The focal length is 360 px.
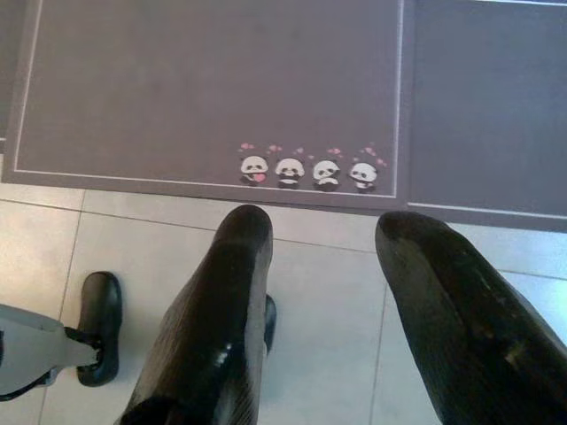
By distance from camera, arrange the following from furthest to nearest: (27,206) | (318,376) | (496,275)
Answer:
(27,206) → (318,376) → (496,275)

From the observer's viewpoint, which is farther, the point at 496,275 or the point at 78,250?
the point at 78,250

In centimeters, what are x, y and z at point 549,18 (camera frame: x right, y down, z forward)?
(46.6, -33.4, 62.4)

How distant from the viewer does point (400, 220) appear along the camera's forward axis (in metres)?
0.090

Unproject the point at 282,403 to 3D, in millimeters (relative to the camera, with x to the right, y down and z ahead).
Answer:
(-1, 327, 601)

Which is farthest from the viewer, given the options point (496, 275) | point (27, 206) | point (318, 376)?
point (27, 206)

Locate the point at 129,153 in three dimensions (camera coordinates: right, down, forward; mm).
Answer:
(-282, -102, 659)

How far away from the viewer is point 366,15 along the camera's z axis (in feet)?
2.105

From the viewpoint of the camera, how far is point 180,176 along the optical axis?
646mm

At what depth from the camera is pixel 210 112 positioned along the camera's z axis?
25.50 inches

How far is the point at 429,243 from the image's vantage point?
0.248 feet

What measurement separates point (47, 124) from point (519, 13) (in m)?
0.886

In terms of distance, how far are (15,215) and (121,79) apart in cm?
32.7

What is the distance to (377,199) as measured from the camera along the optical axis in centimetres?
61.0

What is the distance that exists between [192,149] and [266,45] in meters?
0.231

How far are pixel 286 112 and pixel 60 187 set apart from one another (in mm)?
445

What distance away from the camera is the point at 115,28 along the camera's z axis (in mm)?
682

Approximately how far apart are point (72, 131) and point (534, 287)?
86.4 centimetres

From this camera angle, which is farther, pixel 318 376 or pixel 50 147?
pixel 50 147

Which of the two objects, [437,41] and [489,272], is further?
[437,41]

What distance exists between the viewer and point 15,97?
27.14 inches

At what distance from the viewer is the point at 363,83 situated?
2.059ft

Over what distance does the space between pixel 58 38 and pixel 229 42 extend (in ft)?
1.111
